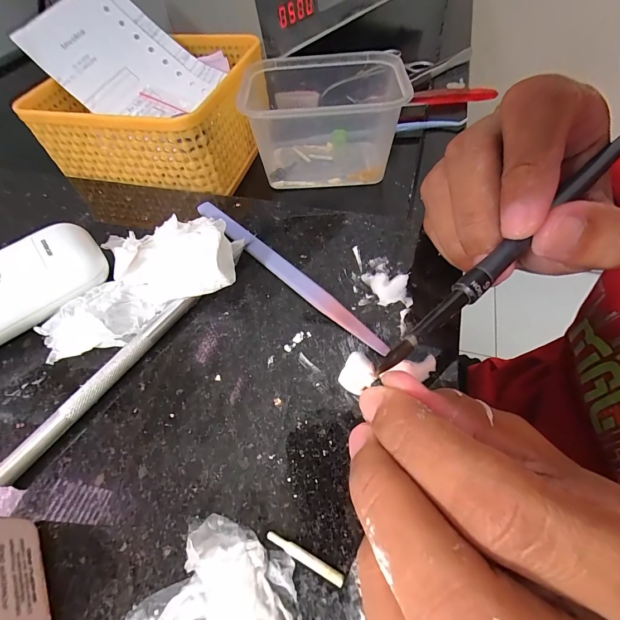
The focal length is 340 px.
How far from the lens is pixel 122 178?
232 mm

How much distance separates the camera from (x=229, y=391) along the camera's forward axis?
0.137 m

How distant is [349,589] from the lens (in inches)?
3.90

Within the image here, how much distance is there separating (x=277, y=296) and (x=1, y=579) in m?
0.127

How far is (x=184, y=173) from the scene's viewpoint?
215 mm

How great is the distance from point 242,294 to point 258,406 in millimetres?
58

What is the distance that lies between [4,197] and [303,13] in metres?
0.302

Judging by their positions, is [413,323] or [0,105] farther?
[0,105]

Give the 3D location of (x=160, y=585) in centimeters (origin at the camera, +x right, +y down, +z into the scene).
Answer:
(-4.6, 8.4, 10.2)

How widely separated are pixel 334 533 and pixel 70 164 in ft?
0.902

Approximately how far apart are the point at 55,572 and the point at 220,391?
73mm

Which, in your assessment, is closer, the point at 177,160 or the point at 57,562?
the point at 57,562

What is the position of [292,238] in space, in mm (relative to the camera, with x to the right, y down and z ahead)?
(-10, -39, 186)

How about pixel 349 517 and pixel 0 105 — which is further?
pixel 0 105

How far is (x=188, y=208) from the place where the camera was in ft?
0.684

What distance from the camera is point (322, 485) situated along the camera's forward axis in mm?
115

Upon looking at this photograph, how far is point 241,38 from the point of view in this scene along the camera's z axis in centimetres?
25.2

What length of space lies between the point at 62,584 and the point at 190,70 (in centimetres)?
30.9

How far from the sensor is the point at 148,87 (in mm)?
249

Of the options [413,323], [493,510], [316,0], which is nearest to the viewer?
[493,510]

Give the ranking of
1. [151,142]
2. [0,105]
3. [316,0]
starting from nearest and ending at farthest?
[151,142]
[316,0]
[0,105]

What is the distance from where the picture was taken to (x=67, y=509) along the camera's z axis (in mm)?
116

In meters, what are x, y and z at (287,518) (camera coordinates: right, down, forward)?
(-0.007, 0.068, 0.110)
